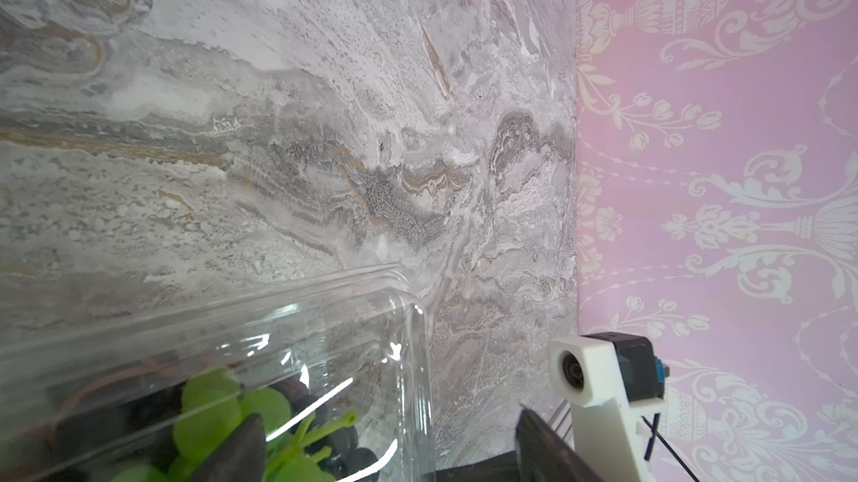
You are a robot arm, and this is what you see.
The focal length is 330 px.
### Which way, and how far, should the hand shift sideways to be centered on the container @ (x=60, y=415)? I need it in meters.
Approximately 0.118 m left.

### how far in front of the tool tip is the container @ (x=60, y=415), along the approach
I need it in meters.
Approximately 0.015 m.

